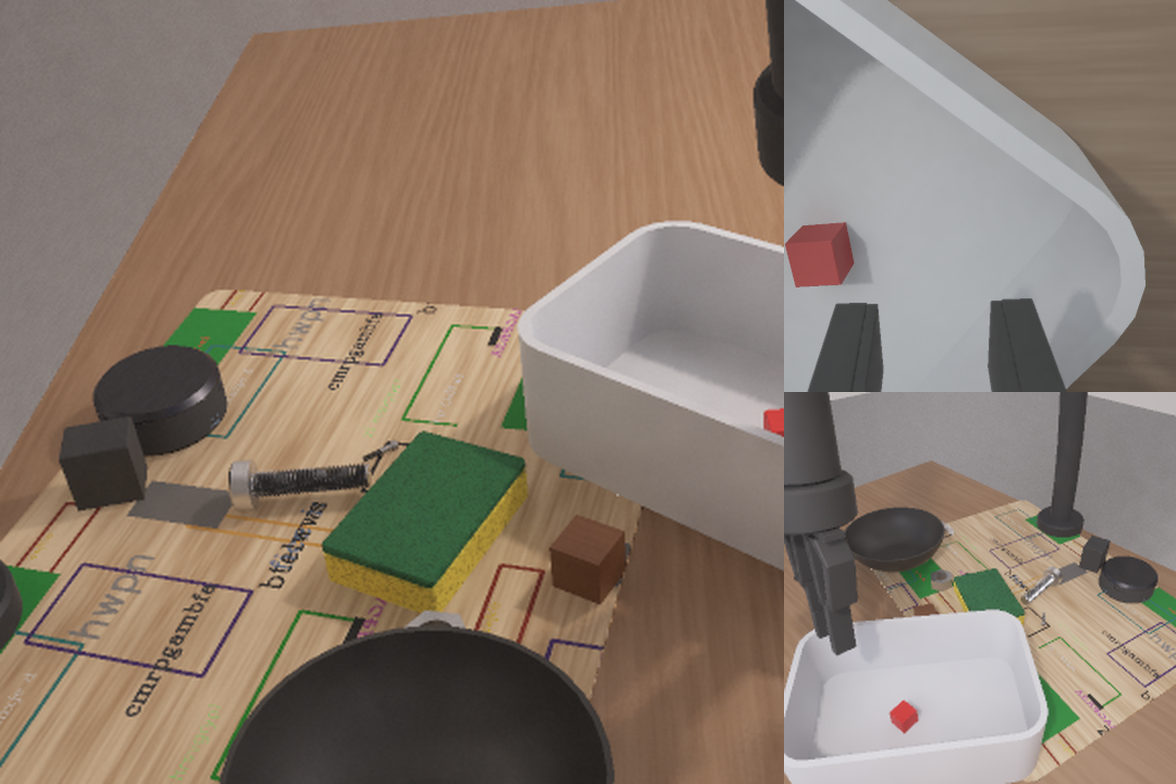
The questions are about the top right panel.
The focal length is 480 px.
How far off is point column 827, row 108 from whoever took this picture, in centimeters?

20.1cm

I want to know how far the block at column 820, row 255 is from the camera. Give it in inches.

7.9in

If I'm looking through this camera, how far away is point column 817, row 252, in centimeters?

20.0cm

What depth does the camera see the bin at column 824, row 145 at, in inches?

8.1in

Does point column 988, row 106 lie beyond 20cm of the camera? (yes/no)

No

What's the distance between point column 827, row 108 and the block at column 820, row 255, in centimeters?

6.4cm

